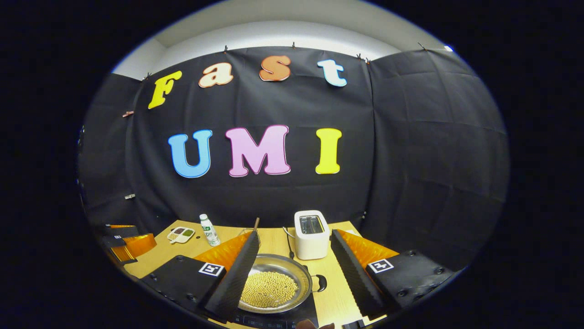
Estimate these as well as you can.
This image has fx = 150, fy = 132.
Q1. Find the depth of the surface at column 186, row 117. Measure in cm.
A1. 73.7cm.

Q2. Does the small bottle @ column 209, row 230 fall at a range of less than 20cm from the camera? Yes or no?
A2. No.

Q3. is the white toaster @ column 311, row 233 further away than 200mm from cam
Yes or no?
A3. Yes.

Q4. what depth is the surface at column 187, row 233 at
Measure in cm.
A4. Depth: 60.6cm.

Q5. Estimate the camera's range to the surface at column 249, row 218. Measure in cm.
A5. The camera is 89.8cm from the surface at column 249, row 218.

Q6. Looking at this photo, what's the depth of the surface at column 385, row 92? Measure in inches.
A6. 31.5in.

